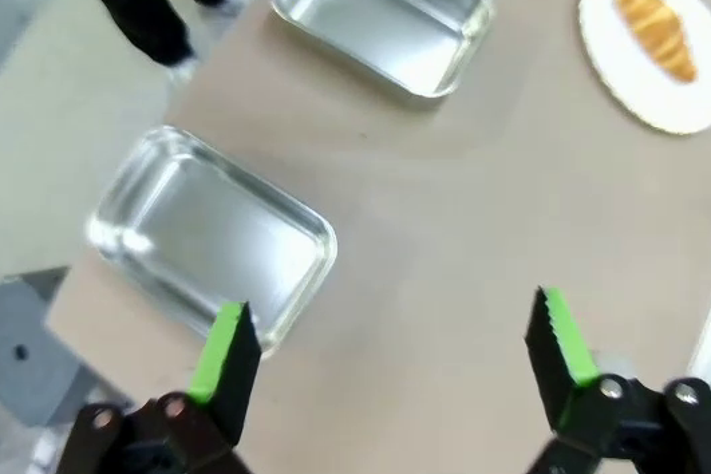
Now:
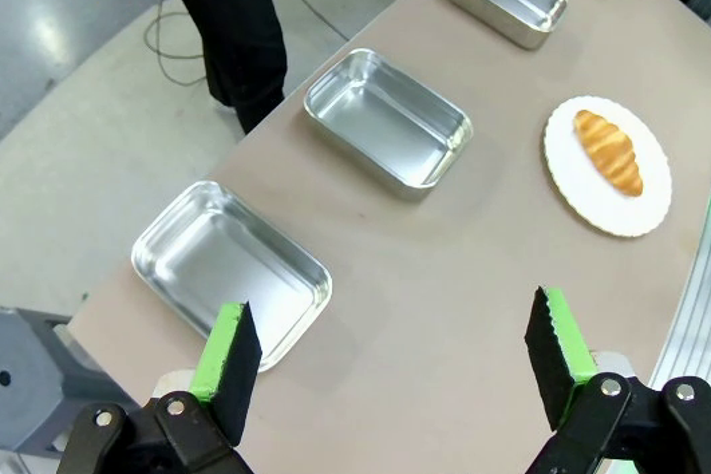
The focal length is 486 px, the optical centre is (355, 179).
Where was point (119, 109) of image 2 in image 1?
[99, 30]
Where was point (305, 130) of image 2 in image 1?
[282, 35]
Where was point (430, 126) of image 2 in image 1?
[438, 10]
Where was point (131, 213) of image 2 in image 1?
[128, 138]
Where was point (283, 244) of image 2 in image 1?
[267, 191]
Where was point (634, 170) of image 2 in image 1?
[685, 52]
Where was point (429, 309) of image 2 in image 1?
[458, 244]
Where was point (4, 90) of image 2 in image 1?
out of view
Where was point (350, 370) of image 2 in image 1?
[369, 330]
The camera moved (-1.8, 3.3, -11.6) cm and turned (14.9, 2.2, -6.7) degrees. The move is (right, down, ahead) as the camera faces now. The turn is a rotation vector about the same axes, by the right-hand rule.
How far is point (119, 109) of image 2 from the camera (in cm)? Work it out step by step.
Same point in image 1: (99, 30)
Lens distortion: too large to triangulate
Estimated depth ≈ 155.3 cm
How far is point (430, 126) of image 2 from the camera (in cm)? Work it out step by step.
Same point in image 1: (438, 10)
Lens distortion: too large to triangulate
Estimated depth ≈ 61.0 cm
